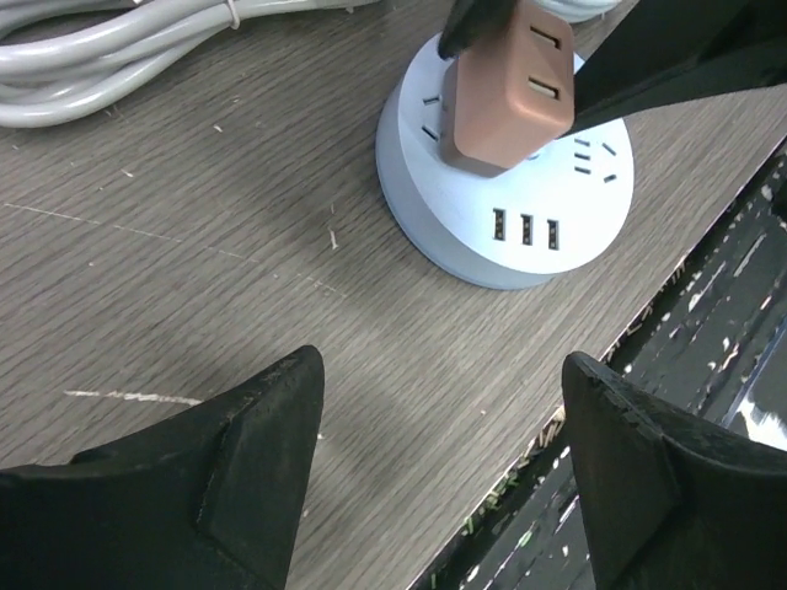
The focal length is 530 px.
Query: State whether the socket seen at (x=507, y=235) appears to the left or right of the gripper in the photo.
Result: right
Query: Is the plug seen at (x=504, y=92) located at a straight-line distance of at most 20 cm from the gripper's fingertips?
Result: yes
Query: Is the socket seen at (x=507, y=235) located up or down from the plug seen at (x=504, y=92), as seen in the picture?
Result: down
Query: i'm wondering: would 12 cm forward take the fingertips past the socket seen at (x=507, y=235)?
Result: yes
